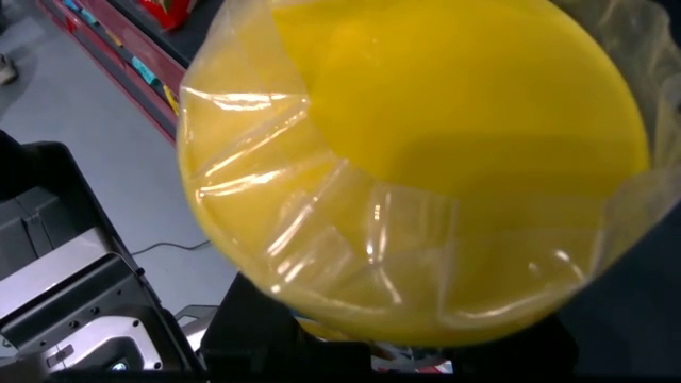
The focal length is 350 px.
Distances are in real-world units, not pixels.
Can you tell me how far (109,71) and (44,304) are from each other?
5.226 feet

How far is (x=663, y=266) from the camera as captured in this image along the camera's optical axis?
22.6cm

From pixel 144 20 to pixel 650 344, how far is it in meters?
0.56

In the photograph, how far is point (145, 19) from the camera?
1.392 feet

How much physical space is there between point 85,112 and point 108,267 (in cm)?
153.7

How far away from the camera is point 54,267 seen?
1.447ft

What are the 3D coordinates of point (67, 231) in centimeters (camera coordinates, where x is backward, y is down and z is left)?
(-48.0, 5.3, 37.6)

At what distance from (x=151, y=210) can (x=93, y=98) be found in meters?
0.74

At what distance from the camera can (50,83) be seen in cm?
173.9

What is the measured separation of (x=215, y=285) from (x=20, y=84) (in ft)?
5.17

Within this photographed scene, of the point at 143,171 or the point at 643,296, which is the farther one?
the point at 143,171

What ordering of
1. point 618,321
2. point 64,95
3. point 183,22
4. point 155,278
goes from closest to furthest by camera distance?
1. point 618,321
2. point 183,22
3. point 155,278
4. point 64,95

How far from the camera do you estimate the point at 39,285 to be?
0.43m

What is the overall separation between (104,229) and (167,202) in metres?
0.94

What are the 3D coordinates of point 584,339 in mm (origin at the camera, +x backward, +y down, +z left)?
(-214, 90, -150)

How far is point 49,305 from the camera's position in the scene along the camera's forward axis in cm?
42.0

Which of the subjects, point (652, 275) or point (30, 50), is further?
point (30, 50)

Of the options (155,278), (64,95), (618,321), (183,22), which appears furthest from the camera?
(64,95)

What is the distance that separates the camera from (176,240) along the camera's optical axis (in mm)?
1298

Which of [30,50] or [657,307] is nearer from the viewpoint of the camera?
[657,307]

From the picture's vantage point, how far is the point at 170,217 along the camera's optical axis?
1339 millimetres

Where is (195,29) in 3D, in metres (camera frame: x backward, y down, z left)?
(-0.408, -0.192, 0.170)

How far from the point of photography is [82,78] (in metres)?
1.72
